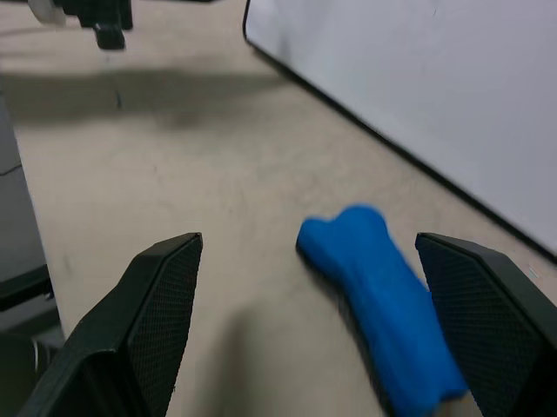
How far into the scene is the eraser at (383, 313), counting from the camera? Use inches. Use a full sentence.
From the lens, the eraser at (383, 313) is about 4.6 in away.
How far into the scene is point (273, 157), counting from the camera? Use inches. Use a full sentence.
From the lens, point (273, 157) is about 7.9 in away.
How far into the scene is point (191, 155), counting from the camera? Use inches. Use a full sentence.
From the lens, point (191, 155) is about 7.6 in away.
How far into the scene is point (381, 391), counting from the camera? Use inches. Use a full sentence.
From the lens, point (381, 391) is about 4.6 in away.
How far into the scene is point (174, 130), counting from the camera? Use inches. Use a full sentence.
From the lens, point (174, 130) is about 8.2 in away.
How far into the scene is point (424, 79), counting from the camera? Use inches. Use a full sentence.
From the lens, point (424, 79) is about 7.3 in away.
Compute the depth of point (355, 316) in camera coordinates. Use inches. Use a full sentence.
From where the picture was taken, point (355, 316) is about 5.4 in away.
